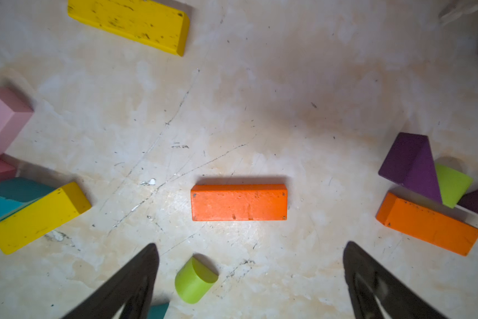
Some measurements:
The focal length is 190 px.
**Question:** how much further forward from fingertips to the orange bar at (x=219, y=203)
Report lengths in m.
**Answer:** Something like 0.074 m.

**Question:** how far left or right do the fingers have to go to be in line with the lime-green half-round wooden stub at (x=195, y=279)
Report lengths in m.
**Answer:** Best guess: 0.050 m to the left.

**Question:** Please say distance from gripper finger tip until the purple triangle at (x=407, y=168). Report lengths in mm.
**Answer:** 160 mm, roughly.

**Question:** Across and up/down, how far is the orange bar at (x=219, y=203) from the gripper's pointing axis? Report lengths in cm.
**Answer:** It's 2.5 cm to the left and 3.1 cm down in the gripper's frame.

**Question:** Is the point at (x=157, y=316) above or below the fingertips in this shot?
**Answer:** In the shot, the point at (x=157, y=316) is below the fingertips.

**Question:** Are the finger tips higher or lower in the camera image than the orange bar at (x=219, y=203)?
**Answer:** In the camera image, the finger tips appear lower than the orange bar at (x=219, y=203).

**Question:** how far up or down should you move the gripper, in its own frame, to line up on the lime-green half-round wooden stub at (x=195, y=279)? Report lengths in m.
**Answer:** Go 0.102 m down.

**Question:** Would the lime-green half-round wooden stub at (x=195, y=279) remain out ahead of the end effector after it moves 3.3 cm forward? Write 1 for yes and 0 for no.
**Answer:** 1

